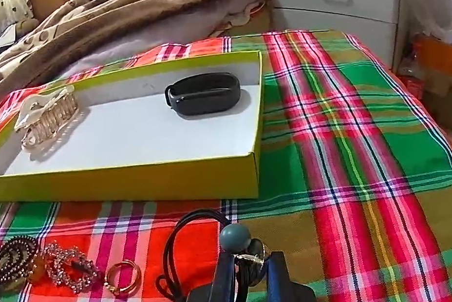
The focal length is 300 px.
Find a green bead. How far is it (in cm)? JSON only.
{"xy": [235, 236], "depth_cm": 12.2}
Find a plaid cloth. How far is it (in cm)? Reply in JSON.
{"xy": [378, 216], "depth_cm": 15.9}
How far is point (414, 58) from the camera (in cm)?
82.9
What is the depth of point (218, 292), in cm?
9.1
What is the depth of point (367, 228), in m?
0.15
